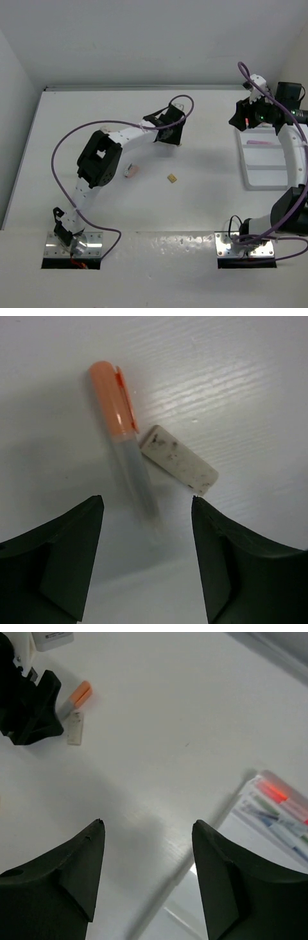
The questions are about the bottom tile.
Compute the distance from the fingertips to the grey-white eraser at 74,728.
31.0 centimeters
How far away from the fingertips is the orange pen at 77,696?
32.9 centimeters
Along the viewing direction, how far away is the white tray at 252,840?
39.6 centimeters
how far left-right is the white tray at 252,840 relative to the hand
16.0 centimeters to the right
